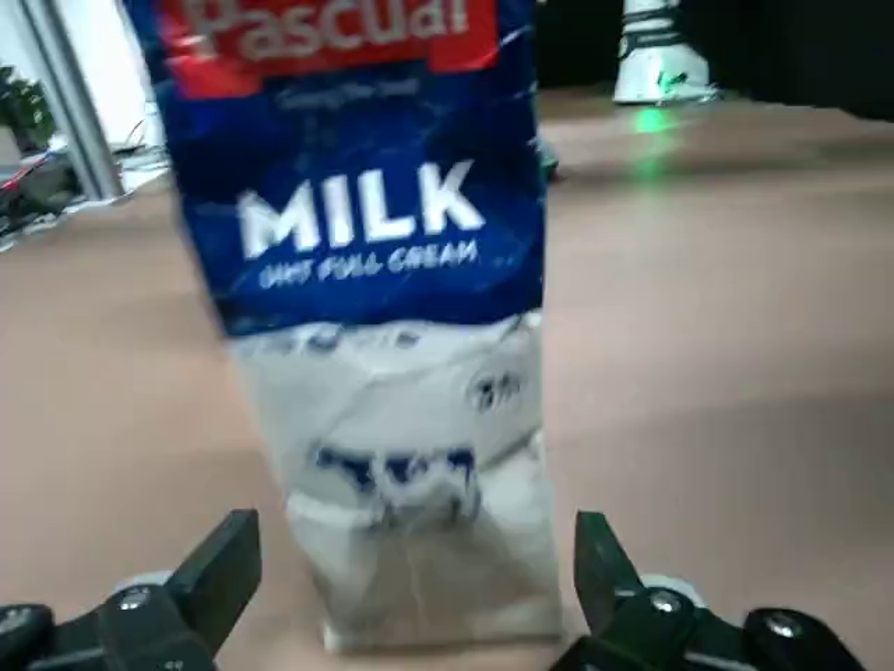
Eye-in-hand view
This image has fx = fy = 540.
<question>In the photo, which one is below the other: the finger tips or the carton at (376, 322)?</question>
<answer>the finger tips</answer>
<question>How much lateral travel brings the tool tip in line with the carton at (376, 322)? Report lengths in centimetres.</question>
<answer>0.8 to the left</answer>
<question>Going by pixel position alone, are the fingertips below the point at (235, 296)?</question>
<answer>yes</answer>
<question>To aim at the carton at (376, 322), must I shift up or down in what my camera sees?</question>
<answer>up</answer>
